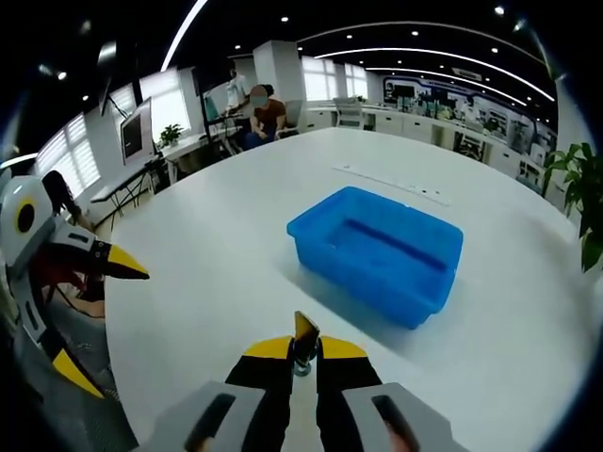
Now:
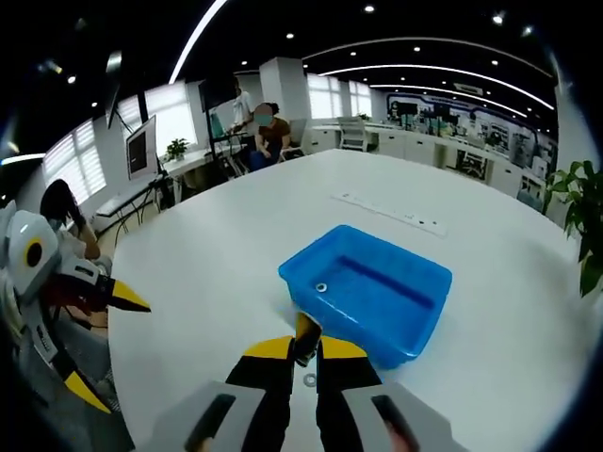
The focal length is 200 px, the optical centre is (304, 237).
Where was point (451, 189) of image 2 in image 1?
[451, 165]
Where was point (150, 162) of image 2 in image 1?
[145, 144]
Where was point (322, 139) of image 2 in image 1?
[318, 121]
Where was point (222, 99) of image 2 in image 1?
[217, 82]
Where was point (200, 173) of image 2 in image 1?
[194, 158]
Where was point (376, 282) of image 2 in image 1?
[386, 243]
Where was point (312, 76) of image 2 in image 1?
[307, 59]
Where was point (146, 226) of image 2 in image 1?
[143, 206]
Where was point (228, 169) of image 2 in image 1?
[223, 152]
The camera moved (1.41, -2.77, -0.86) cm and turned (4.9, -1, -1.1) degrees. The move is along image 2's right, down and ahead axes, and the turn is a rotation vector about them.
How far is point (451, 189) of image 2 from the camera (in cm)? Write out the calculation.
In image 1: (451, 165)
Lens distortion: too large to triangulate
Depth ≈ 48.9 cm
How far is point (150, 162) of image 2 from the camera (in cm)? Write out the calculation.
In image 1: (145, 144)
Lens distortion: too large to triangulate
Depth ≈ 52.5 cm
